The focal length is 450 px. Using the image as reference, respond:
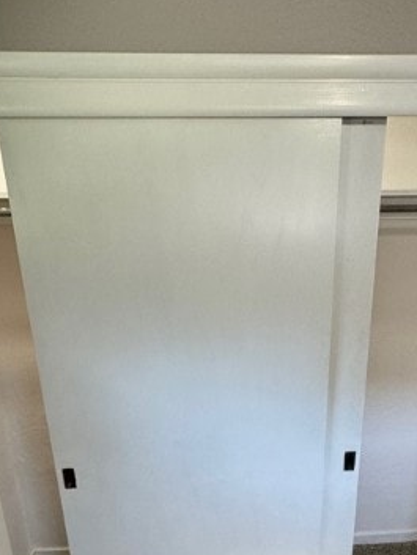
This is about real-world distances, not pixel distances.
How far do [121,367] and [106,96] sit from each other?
2.32 ft

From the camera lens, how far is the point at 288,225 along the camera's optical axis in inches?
52.6

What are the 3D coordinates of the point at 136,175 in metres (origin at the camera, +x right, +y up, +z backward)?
(-0.19, 0.24, -1.33)

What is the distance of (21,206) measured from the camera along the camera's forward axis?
1344 millimetres

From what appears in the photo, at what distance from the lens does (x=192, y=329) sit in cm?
136

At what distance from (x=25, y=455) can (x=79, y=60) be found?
1.62m

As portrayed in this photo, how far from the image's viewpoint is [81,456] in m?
1.40

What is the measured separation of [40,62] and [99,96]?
15 centimetres

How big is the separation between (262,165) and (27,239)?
67cm

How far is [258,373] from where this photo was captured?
53.7 inches

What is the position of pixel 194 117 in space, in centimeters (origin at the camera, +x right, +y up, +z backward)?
(-3, 38, -131)

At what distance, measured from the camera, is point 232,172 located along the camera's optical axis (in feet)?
4.36

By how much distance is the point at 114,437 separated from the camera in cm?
139

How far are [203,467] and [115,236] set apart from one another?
76 centimetres

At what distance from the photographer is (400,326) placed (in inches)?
79.1

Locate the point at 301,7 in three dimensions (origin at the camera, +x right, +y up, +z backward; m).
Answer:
(0.23, 0.62, -1.29)

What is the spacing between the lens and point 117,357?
1374mm

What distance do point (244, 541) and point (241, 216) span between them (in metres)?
1.09
